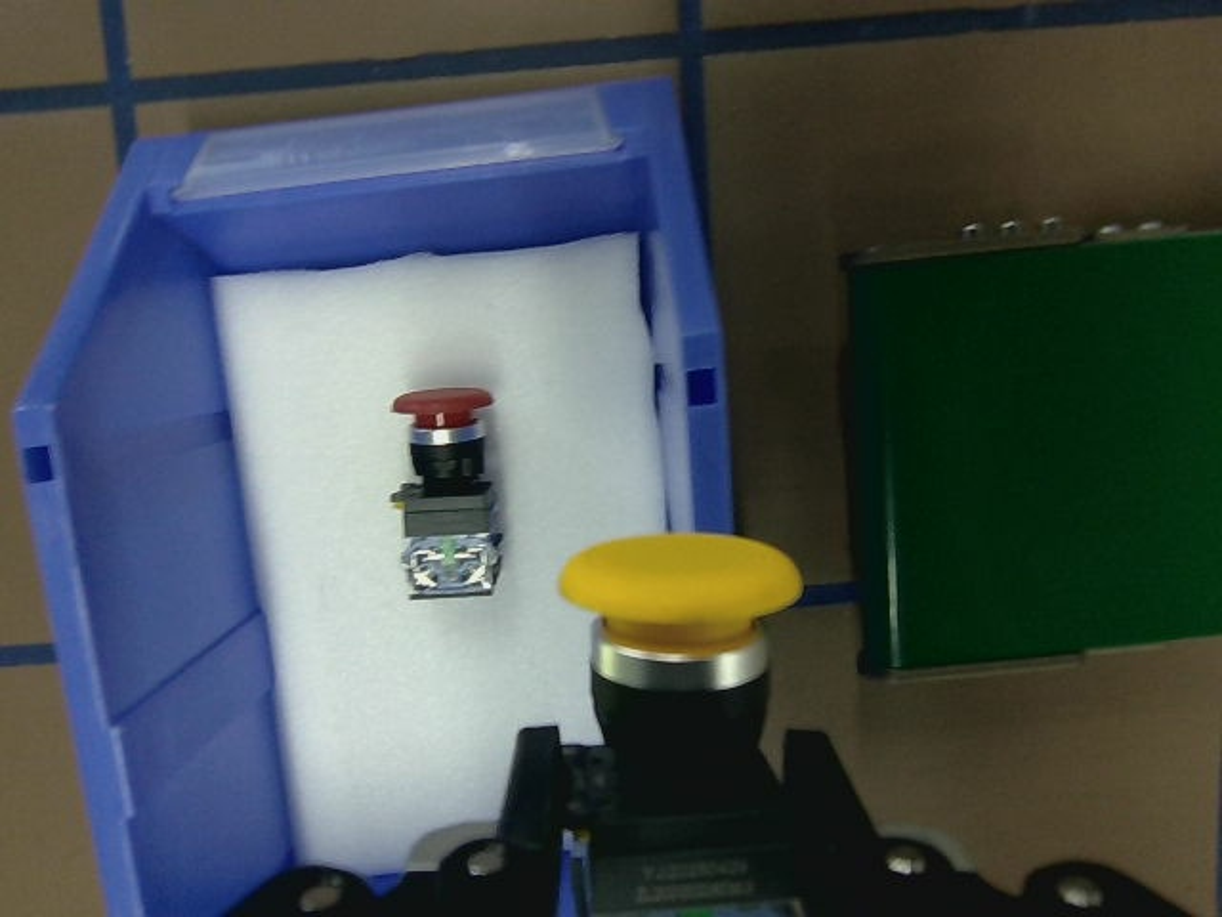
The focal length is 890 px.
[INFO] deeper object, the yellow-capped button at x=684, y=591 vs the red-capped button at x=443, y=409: the red-capped button
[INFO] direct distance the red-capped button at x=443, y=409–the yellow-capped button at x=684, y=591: 0.21 metres
